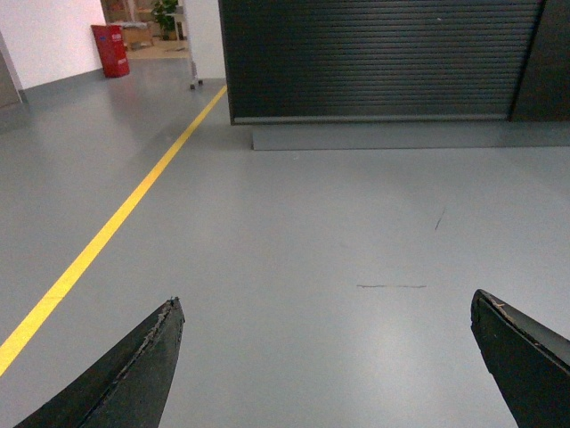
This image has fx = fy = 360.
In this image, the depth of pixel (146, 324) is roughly 0.08 metres.
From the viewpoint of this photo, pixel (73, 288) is 0.96 metres away.
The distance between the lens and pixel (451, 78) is 1.61 metres.
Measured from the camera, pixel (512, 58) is 1.56 metres away.
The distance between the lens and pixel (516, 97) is 1.64 metres.
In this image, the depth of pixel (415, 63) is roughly 1.58 metres.
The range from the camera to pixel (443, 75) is 1.60 metres.
